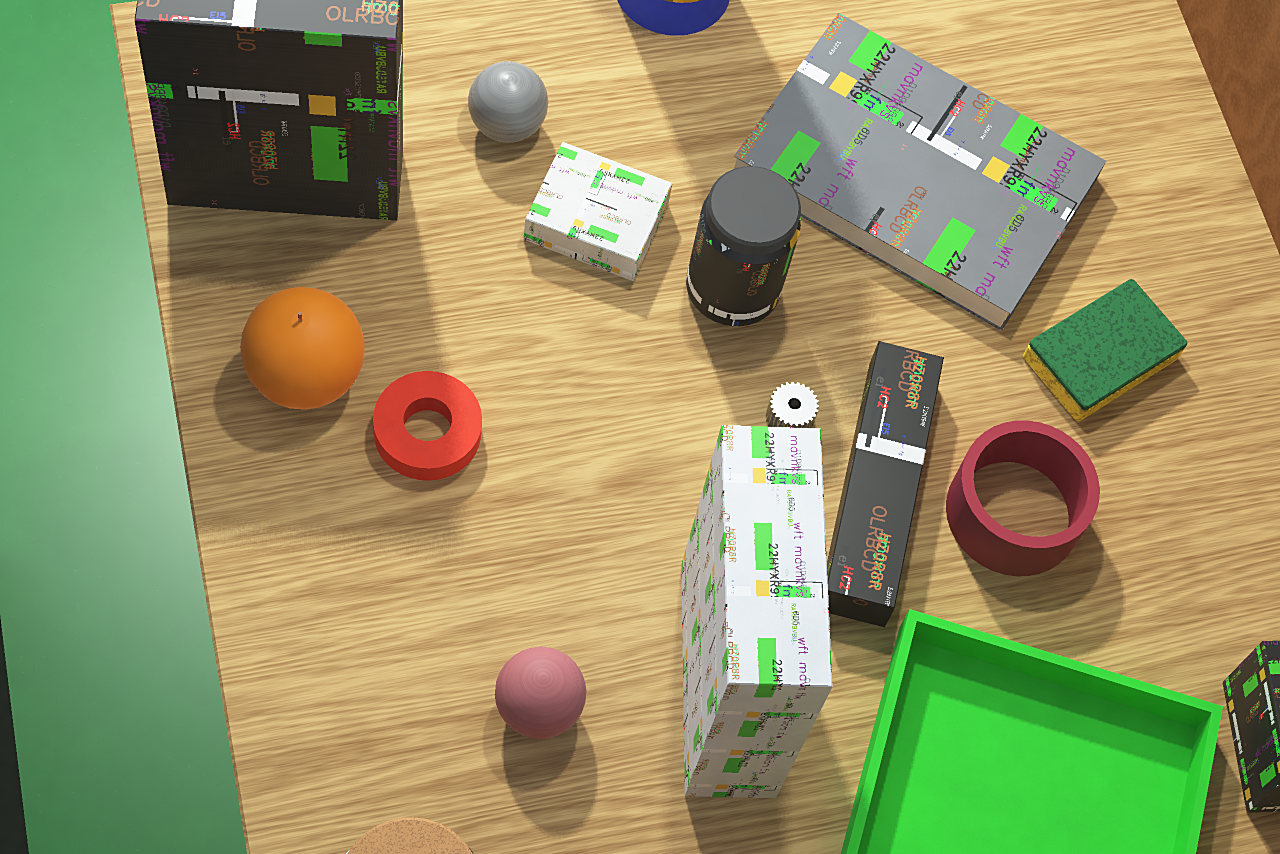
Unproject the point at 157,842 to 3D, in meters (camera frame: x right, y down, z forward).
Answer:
(-0.492, 0.423, 2.279)

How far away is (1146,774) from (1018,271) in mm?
360

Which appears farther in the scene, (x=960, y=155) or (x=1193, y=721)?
(x=960, y=155)

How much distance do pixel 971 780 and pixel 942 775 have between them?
19mm

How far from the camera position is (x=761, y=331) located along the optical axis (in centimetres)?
154.7

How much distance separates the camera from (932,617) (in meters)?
1.428

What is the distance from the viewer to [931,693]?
1.438 metres

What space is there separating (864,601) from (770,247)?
237mm

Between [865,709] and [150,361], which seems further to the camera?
[150,361]

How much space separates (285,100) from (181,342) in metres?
0.187

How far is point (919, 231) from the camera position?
156.5cm

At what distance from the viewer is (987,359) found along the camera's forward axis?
155.4 centimetres

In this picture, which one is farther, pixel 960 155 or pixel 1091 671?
pixel 960 155

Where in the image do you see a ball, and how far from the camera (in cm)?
(540, 692), 135.8 cm

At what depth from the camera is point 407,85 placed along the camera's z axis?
5.278ft

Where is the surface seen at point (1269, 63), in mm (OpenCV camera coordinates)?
(446, -257, 1583)

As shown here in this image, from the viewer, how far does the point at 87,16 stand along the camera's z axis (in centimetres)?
271.3

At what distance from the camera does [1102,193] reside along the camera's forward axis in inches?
63.95
